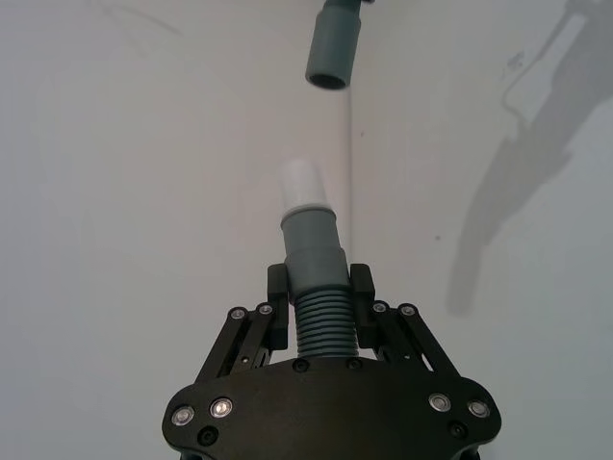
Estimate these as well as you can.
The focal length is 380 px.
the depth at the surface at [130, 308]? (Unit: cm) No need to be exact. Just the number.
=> 41
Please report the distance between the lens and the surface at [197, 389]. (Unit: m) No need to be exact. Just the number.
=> 0.10
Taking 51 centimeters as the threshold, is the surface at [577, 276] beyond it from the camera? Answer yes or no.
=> no
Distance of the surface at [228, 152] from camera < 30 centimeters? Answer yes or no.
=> no
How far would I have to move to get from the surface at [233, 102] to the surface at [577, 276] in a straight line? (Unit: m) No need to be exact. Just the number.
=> 0.45
